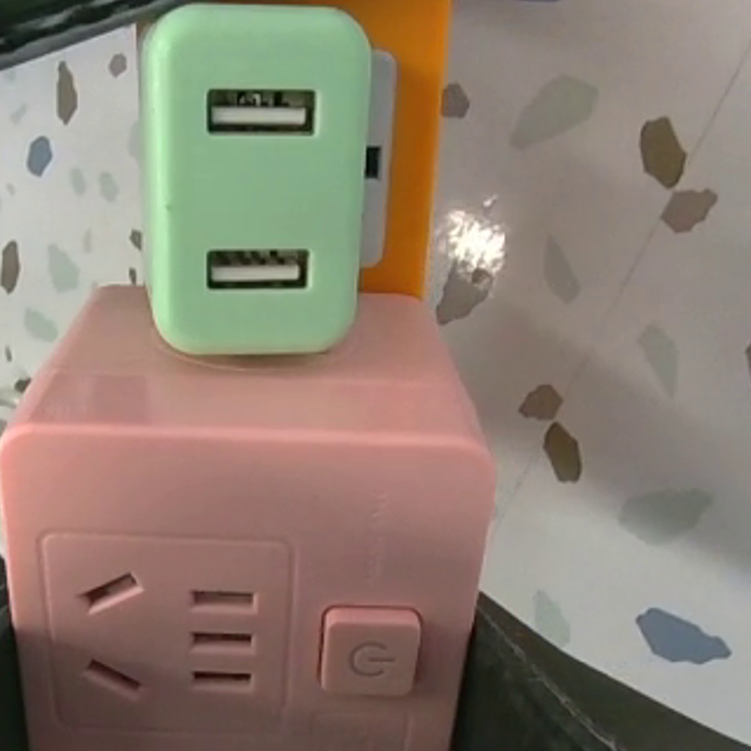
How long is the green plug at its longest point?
1.5 in or so.
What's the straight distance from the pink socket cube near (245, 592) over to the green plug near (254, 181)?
My estimate is 1.9 in.
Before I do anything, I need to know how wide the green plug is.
Roughly 1.0 in.
